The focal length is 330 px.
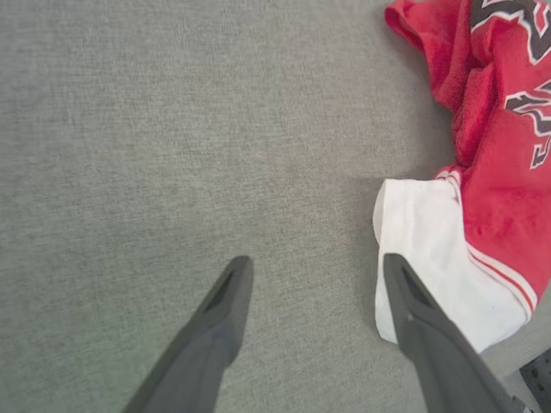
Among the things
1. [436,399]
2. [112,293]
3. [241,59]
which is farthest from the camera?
[241,59]

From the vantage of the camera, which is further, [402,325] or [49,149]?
[49,149]

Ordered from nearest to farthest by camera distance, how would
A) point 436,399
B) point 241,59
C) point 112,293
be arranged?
point 436,399
point 112,293
point 241,59

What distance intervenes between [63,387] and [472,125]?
250mm

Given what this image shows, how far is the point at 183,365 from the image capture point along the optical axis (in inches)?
2.65

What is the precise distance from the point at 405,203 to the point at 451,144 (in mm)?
91

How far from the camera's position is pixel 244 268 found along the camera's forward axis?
0.094 m

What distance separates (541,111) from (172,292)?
0.758 ft

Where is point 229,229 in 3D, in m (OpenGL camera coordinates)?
(-0.023, -0.012, -0.174)

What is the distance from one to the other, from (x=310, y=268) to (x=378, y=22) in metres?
0.189

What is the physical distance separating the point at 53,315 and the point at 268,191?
11.0 centimetres

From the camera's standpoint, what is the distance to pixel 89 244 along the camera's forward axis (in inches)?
6.12

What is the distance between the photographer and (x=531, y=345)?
0.237 meters

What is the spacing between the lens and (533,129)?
0.576 ft

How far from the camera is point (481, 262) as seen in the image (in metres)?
0.181

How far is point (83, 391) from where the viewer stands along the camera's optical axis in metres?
0.148

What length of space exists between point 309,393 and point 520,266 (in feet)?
0.495

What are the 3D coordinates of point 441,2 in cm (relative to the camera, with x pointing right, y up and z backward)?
(12.0, 15.0, -22.1)

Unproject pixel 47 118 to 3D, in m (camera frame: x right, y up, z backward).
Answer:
(-0.101, 0.040, -0.159)

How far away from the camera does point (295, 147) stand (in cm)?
19.2

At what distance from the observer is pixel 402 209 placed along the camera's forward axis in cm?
17.6

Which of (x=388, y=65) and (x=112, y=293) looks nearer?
(x=112, y=293)

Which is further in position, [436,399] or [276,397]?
[276,397]
